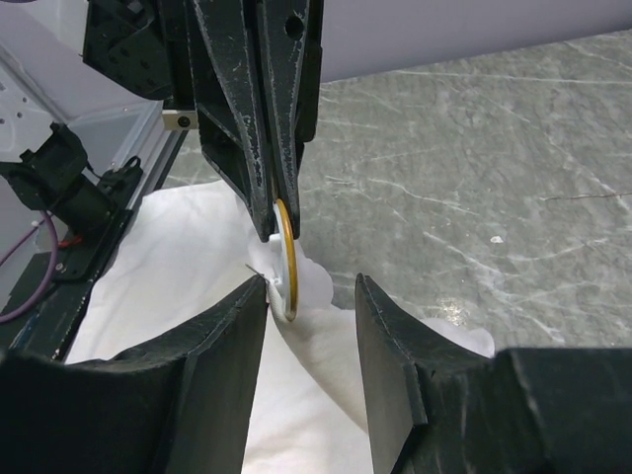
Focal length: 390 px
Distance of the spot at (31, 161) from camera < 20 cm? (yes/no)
No.
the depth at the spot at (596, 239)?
Around 34.4 cm.
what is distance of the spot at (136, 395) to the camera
4.8 cm from the camera.
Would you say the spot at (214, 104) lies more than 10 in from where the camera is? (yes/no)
No.
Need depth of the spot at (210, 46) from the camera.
About 14.3 cm.
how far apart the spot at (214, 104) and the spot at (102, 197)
roughly 42.6 cm
